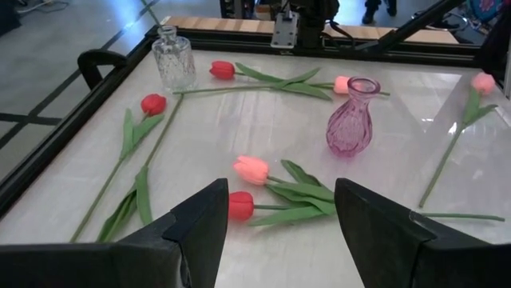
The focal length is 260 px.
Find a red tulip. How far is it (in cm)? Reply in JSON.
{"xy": [153, 104], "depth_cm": 42.8}
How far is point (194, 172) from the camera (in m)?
0.35
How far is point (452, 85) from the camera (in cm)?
48.8
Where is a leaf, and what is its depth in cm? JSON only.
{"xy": [140, 178], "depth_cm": 33.3}
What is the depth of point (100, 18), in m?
2.82
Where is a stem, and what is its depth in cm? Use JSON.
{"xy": [461, 127], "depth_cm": 40.9}
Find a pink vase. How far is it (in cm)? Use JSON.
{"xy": [350, 124], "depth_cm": 33.2}
